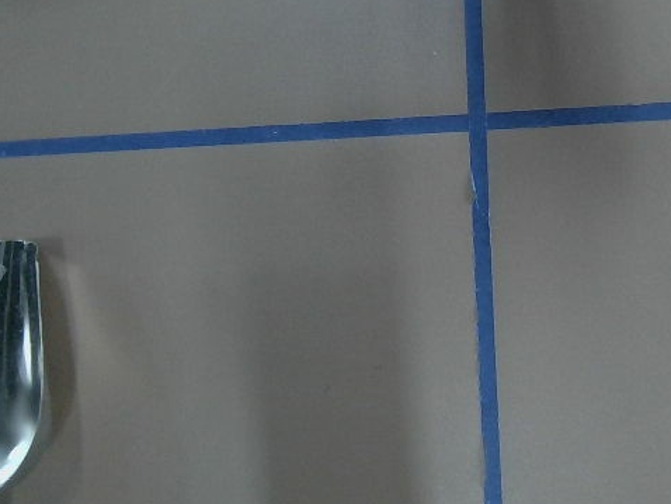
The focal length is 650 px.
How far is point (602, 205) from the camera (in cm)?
36.6
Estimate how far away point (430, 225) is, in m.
0.373
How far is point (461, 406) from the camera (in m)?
0.368
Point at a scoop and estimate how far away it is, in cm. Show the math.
Pixel: (9, 375)
Endpoints: (9, 242), (9, 480)
Apparent size = 480 - 242 = 238 px
Actual size ≈ 13.6 cm
Depth = focal length * actual size / apparent size = 650 * 13.6 / 238 = 37.1 cm
